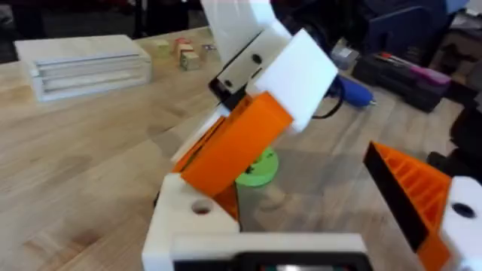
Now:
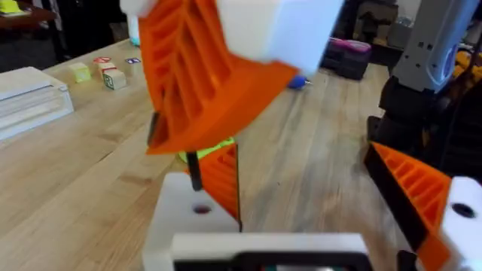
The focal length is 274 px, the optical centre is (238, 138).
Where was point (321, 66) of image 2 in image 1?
[390, 90]
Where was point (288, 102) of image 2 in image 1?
[348, 118]
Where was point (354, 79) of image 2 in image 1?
[422, 110]
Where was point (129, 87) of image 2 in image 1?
[200, 71]
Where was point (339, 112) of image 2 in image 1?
[400, 140]
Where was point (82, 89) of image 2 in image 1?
[159, 64]
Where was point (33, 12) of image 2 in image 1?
out of view
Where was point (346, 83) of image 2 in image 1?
[413, 112]
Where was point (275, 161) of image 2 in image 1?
[324, 172]
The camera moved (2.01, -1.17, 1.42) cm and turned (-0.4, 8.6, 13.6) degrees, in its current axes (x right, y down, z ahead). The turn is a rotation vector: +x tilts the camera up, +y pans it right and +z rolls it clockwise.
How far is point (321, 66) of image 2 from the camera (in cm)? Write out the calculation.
Same point in image 1: (390, 90)
Lens distortion: small
Without the rotation = (390, 90) rotated by (0.4, -8.6, -13.6) degrees = (326, 64)
Shift in x = 326 - 321 = 5 px, too small to triangulate
Depth: about 79.6 cm
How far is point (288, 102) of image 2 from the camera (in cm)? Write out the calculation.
Same point in image 1: (348, 118)
Lens distortion: small
Without the rotation = (348, 118) rotated by (0.4, -8.6, -13.6) degrees = (296, 98)
Shift in x = 296 - 288 = 8 px, too small to triangulate
Depth: about 60.7 cm
